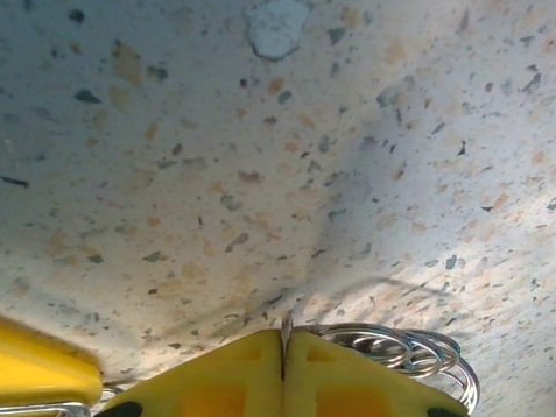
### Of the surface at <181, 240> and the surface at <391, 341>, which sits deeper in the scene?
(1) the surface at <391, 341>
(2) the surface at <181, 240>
1

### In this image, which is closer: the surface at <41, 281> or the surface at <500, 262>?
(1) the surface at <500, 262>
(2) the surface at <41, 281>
2

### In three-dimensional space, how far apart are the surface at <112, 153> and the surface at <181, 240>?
2.0 cm.

